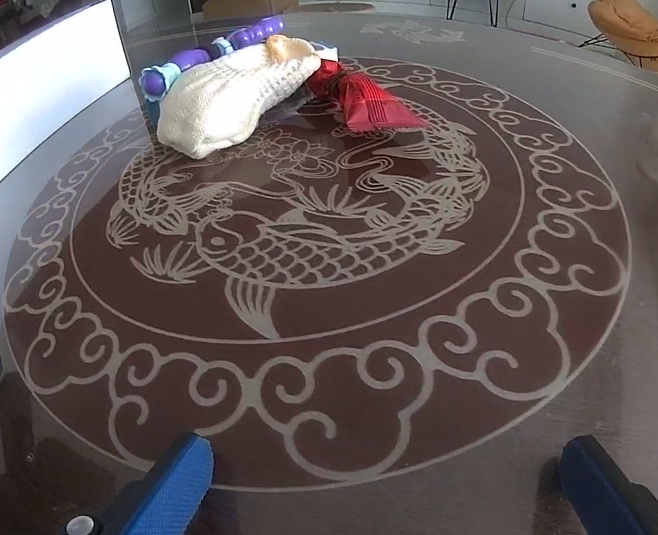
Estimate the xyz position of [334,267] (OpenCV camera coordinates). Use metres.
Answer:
(0.002, 0.000, 0.162)

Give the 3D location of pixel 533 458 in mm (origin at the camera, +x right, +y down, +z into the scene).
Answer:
(60, 56, 102)

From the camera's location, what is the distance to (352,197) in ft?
0.630

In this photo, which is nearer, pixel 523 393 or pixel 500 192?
pixel 523 393

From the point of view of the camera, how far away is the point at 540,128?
232 millimetres

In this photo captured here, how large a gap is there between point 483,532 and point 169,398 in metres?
0.109

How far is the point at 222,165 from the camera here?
0.225 metres

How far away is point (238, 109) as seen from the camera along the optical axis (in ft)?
0.712

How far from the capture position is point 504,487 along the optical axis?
0.321 ft

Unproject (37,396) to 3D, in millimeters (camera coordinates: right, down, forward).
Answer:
(-124, 48, 135)

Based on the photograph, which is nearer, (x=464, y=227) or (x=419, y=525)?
(x=419, y=525)

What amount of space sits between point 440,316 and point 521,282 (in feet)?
0.123

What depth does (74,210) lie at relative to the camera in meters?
0.222

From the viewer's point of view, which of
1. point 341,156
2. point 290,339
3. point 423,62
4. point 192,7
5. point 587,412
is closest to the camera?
point 587,412

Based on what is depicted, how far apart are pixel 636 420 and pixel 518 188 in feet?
0.409

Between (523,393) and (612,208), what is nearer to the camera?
(523,393)

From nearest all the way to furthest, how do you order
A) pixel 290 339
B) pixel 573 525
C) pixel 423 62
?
1. pixel 573 525
2. pixel 290 339
3. pixel 423 62

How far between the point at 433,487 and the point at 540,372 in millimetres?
53

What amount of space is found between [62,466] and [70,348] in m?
0.052

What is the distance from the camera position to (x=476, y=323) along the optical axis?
0.451ft

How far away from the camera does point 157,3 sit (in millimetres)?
3630

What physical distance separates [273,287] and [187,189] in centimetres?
9.3

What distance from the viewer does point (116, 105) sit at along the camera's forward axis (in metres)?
0.339
